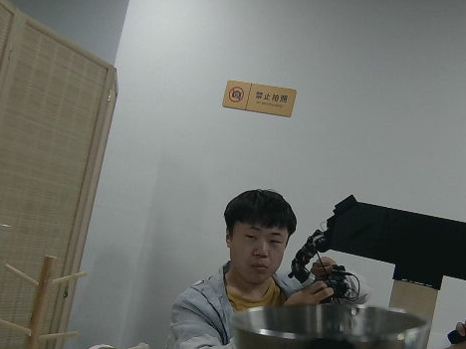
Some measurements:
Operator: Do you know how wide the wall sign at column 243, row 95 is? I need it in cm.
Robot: Best guess: 15.2 centimeters.
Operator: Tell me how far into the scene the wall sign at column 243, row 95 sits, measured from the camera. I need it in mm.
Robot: Close to 2520 millimeters.
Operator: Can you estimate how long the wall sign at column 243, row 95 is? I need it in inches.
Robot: I'd guess 15.3 inches.
